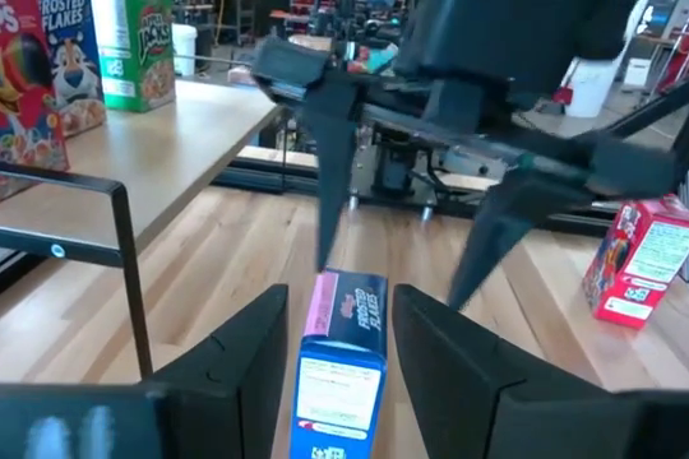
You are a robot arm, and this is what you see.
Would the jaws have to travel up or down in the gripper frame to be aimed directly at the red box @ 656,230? To aim directly at the red box @ 656,230, the end effector must shift, in its own frame, down.
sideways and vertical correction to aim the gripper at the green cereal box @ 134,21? Just 170 millimetres to the left and 109 millimetres up.
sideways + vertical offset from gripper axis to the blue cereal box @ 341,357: To line the gripper up with the blue cereal box @ 341,357 in its own frame, it should move 4 millimetres to the right and 60 millimetres down.
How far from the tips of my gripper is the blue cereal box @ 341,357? The gap is 84 millimetres.
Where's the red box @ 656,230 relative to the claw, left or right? Easy: right.
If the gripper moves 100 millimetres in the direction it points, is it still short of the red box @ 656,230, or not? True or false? true
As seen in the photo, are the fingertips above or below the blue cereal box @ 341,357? The fingertips appear above the blue cereal box @ 341,357 in the photo.
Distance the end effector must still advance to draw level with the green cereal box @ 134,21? Around 318 millimetres to go.
